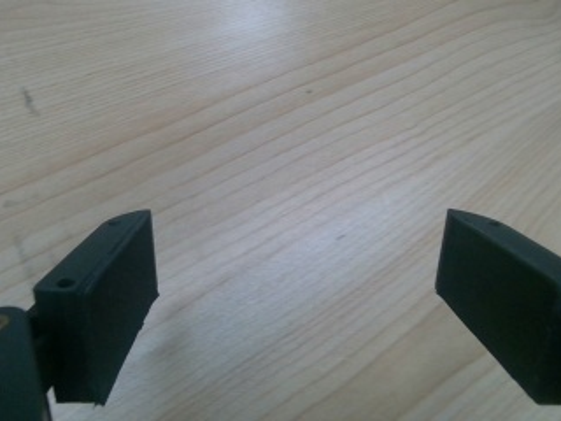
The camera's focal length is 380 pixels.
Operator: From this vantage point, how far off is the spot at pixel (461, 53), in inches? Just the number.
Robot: 8.5
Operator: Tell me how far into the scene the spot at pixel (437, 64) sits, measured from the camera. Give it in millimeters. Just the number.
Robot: 209
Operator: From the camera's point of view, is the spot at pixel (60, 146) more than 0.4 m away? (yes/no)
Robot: no
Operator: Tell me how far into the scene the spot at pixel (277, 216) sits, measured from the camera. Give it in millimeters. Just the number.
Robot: 153
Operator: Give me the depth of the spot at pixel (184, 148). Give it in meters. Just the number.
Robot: 0.162
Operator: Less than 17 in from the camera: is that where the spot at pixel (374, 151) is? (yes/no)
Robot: yes
